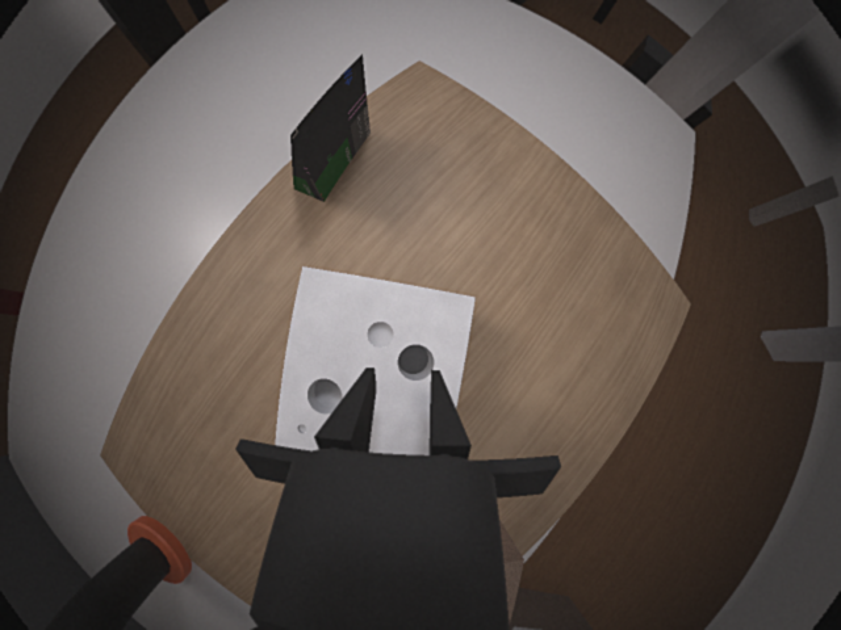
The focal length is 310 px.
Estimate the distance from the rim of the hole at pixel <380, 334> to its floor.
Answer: about 0.2 inches
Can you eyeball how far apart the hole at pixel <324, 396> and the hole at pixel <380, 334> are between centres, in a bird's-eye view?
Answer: about 2.0 inches
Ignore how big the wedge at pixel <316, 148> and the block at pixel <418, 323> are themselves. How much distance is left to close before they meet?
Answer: about 2.8 inches
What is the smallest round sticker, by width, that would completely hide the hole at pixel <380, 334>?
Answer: about 0.6 inches
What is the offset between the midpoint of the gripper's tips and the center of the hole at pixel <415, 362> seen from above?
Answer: about 0.4 inches
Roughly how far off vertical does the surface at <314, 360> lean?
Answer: about 90°
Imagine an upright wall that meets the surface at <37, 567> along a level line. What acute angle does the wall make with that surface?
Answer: about 0°
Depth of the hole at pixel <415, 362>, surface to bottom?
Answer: about 1.4 inches
